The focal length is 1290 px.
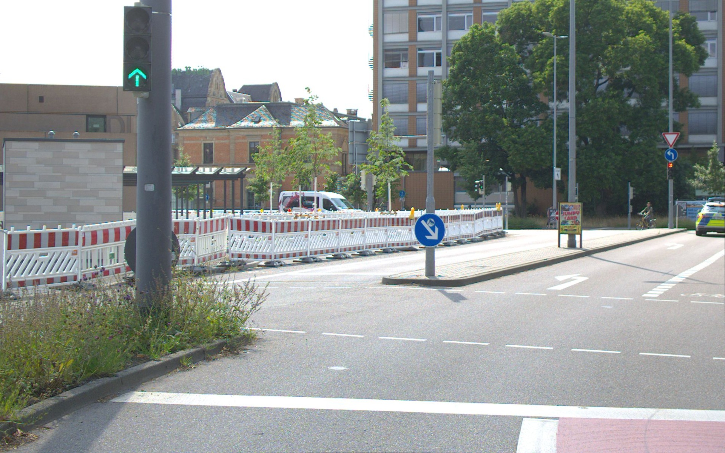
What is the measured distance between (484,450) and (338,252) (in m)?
25.6

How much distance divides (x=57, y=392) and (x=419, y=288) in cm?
1285

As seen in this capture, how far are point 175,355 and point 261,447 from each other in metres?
3.49

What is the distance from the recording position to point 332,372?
11.2m

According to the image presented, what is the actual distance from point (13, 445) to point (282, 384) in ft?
10.4

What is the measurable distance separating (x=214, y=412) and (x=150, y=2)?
197 inches

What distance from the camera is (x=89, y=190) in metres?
30.4

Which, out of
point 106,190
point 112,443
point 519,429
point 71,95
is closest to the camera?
point 112,443

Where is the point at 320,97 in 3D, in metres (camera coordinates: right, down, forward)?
(-1.54, -4.84, 50.64)

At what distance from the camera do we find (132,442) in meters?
7.84

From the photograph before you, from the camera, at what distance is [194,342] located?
11758 mm

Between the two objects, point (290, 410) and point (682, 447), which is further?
point (290, 410)

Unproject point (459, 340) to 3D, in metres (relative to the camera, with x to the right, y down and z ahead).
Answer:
(1.09, 1.29, 14.20)

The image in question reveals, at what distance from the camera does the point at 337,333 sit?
1433 cm

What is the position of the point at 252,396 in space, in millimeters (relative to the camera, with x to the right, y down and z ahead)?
(-811, 1307, 9730)

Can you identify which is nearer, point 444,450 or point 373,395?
point 444,450

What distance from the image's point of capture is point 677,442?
27.4 ft

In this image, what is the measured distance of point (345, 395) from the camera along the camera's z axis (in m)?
9.93

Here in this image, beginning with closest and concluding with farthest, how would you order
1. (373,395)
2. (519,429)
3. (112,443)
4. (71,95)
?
(112,443) < (519,429) < (373,395) < (71,95)

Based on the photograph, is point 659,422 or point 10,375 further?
point 659,422

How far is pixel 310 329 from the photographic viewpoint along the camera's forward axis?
14.7 meters

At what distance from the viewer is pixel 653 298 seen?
20.0 m

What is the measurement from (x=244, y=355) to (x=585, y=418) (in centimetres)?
393
